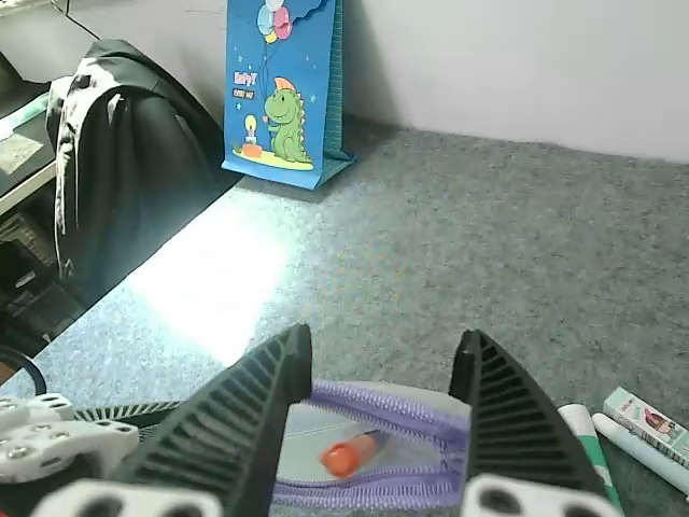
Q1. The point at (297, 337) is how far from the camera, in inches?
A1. 5in

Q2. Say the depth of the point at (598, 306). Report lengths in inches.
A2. 15in

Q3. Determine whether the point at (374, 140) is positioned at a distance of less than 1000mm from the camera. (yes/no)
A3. yes

